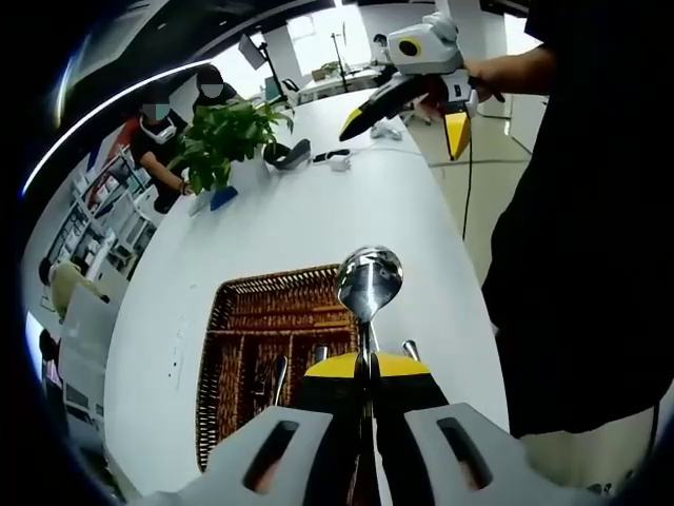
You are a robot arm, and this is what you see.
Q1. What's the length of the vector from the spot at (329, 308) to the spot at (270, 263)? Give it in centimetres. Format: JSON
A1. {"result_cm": 17.6}

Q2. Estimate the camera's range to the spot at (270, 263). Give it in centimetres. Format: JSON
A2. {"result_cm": 42.0}

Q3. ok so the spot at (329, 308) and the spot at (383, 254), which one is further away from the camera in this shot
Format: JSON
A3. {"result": "spot at (329, 308)"}

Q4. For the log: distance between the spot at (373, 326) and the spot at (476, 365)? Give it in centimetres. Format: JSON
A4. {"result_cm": 15.5}

